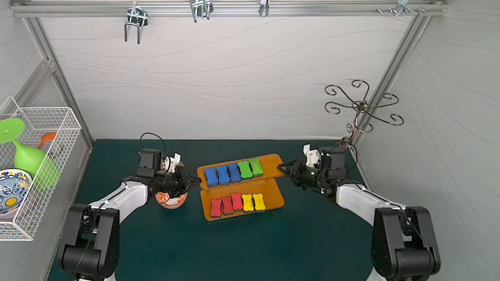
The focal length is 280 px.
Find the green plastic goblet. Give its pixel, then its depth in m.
(7, 130), 0.592 m
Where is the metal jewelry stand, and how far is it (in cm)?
(362, 111), 89.4 cm
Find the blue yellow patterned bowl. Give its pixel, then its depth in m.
(2, 192), 0.640 m
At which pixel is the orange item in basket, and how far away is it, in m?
(45, 137), 0.788 m
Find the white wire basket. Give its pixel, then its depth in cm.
(13, 178), 64.0 cm
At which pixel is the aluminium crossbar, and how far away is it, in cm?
(409, 10), 75.2 cm
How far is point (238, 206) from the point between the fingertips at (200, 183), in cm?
17.5
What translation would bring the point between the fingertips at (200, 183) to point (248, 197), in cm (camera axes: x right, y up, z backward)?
17.4, -5.9, -9.1
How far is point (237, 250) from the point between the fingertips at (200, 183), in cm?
25.4
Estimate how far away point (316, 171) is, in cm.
83.8
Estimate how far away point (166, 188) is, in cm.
82.7
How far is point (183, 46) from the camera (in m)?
0.939
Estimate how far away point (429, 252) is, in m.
0.500
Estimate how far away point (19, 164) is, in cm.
64.0
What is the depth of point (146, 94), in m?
1.073
